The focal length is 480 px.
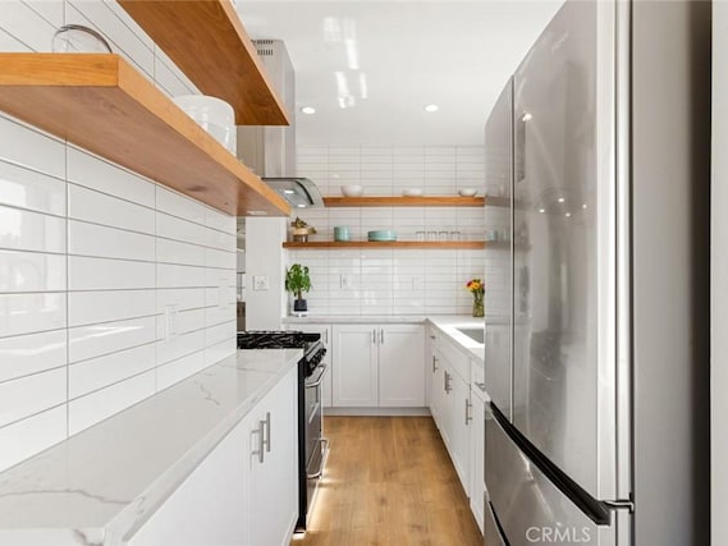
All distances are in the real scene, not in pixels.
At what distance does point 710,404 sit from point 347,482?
229 cm

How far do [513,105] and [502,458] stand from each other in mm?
994

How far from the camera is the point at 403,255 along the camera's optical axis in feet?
14.9

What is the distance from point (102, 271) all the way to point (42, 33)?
514 mm

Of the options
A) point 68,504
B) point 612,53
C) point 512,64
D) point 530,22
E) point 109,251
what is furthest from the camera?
point 512,64

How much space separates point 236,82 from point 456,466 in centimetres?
223

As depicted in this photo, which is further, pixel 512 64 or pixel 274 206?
pixel 512 64

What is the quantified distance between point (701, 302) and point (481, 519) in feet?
4.94

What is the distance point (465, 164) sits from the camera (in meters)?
4.58

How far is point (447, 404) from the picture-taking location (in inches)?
119

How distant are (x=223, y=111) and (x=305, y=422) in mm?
1465

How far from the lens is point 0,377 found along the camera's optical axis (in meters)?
0.85

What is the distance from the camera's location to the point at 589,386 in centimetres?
86

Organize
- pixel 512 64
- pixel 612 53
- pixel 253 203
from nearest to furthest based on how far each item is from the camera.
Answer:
pixel 612 53
pixel 253 203
pixel 512 64

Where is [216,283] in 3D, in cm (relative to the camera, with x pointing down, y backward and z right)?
(4, -202, -61)

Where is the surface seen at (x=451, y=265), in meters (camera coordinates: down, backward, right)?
(-0.07, -4.55, 0.83)

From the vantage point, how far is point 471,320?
3.99m

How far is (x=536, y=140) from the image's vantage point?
3.59 ft

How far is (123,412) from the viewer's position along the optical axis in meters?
1.23

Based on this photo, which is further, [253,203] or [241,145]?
[241,145]

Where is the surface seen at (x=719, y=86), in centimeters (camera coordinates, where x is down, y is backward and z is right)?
(-30, -76, 58)

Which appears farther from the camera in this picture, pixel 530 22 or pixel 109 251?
pixel 530 22

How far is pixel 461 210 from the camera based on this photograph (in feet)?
15.1
